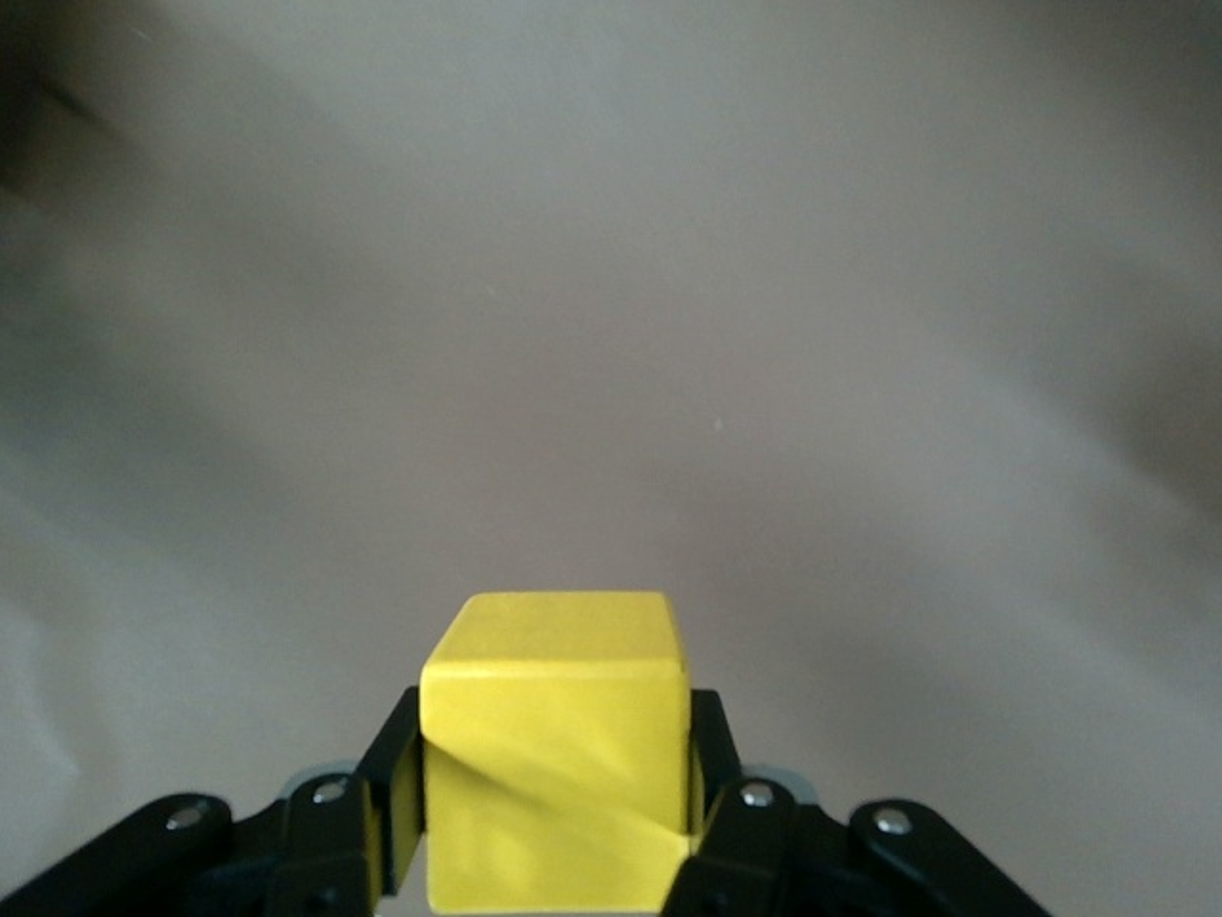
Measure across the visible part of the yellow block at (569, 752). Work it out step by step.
Actual size ≈ 4.8 cm
Endpoints: (426, 752), (688, 752)
Size in pixels = 688 - 426 = 262 px
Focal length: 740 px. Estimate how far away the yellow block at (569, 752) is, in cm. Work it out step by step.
Distance from the camera = focal length * actual size / size in pixels = 740 * 4.8 / 262 = 13.6 cm
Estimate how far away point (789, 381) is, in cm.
47.8
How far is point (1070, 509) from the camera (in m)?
0.474
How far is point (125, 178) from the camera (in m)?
0.503
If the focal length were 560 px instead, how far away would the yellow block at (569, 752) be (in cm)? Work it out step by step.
Distance from the camera = focal length * actual size / size in pixels = 560 * 4.8 / 262 = 10.3 cm
